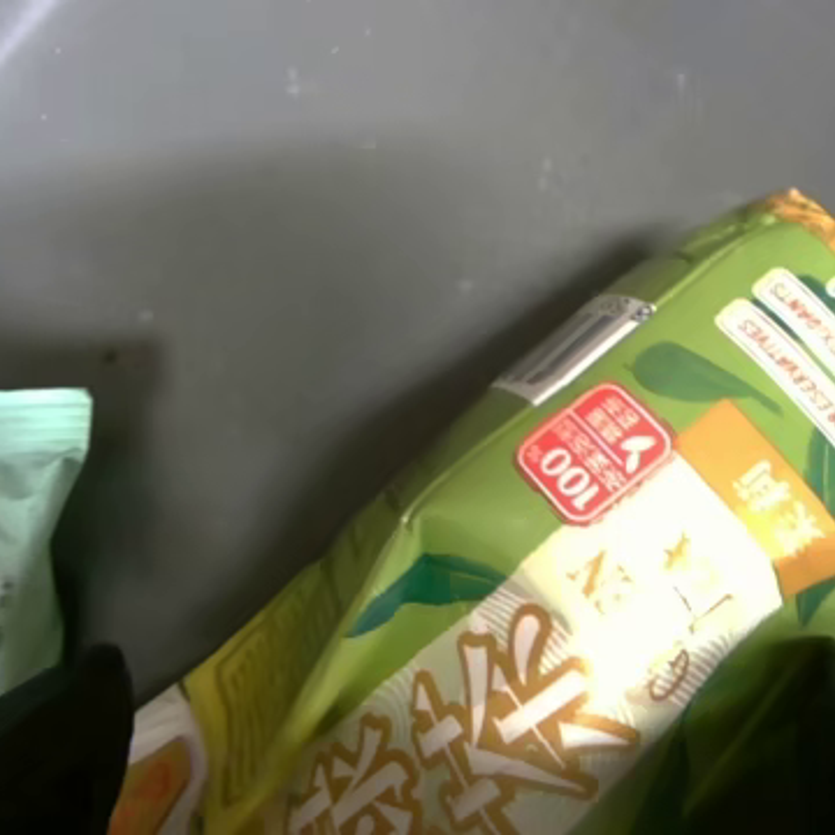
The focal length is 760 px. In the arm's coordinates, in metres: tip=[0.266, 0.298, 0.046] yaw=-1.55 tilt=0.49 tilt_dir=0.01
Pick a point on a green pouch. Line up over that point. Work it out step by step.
Green pouch: pixel (451, 639)
Spot straight below the gripper: (446, 686)
Error right in the image: about 0.000 m
Error up in the image: about 0.010 m
Image right, in the arm's axes = (cos(yaw), sin(yaw)) = (cos(-1.55), sin(-1.55)) = (0.021, -1.000)
Image up, in the arm's axes = (-sin(yaw), cos(yaw)) = (1.000, 0.021)
Move = error right * image right + error up * image up = 0.000 * (0.021, -1.000) + 0.010 * (1.000, 0.021) = (0.010, 0.000) m
New position = tip + move = (0.266, 0.298) + (0.010, 0.000) = (0.276, 0.298) m
Distance to move = sqrt(0.010^2 + 0.000^2) = 0.010 m
Already lined up (within 0.02 m)? 0.010 < 0.02, so yes
